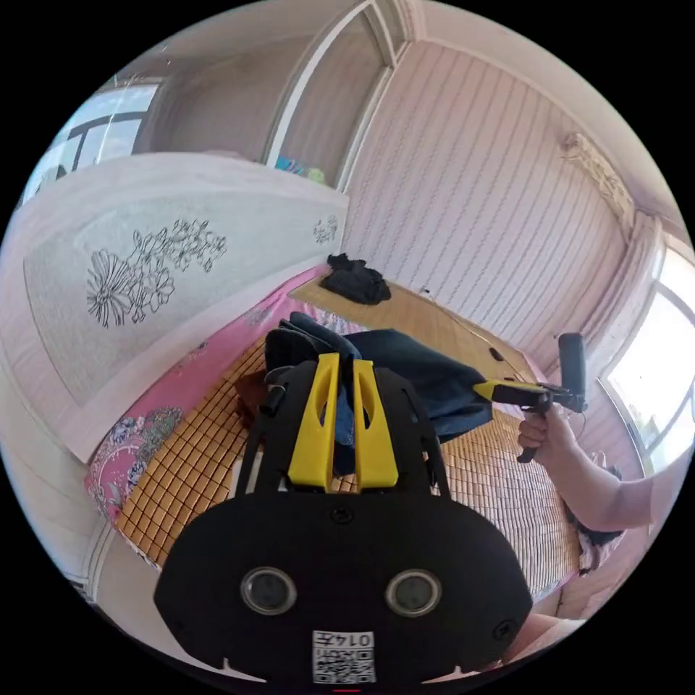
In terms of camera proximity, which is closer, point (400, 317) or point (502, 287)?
point (400, 317)

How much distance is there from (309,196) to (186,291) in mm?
793

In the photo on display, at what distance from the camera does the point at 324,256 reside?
137.3 centimetres

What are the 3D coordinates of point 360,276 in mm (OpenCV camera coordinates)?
(69, -516, 1297)

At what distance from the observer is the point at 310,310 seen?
0.925 metres

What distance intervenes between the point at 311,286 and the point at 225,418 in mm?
888

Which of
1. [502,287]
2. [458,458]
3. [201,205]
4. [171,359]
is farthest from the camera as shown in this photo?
[502,287]

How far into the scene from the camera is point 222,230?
0.476 meters

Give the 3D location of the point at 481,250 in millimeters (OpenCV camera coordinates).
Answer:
(1107, -880, 1375)

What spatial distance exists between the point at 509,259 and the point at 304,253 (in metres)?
1.686

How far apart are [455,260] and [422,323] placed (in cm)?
78.2

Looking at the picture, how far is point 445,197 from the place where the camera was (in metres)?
1.217

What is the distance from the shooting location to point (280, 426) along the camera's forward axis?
0.246 feet

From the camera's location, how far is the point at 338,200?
47.16 inches

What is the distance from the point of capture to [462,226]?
1314 mm

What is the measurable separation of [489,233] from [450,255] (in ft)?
1.344

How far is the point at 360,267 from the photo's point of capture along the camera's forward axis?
53.93 inches

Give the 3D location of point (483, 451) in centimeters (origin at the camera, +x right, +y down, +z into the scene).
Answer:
(49.6, 36.0, 61.7)

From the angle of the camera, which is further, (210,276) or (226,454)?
(210,276)

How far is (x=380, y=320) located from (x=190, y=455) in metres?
1.011

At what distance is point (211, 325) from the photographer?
0.594 metres

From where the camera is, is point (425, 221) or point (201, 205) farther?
point (425, 221)

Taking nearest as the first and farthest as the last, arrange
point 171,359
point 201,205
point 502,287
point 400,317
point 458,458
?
point 201,205 < point 171,359 < point 458,458 < point 400,317 < point 502,287
